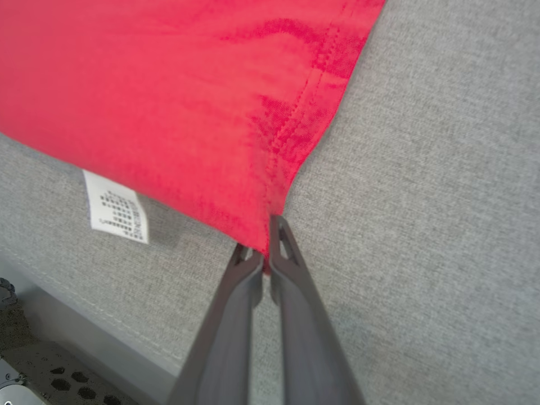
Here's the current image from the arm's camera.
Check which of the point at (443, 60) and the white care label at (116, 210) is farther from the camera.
The point at (443, 60).
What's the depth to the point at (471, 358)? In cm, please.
10.5cm.
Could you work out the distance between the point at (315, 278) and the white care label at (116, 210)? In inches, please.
3.3in.
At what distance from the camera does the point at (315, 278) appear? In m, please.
0.117m.
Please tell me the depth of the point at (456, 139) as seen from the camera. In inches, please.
4.6in.
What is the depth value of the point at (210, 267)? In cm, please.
12.5cm.
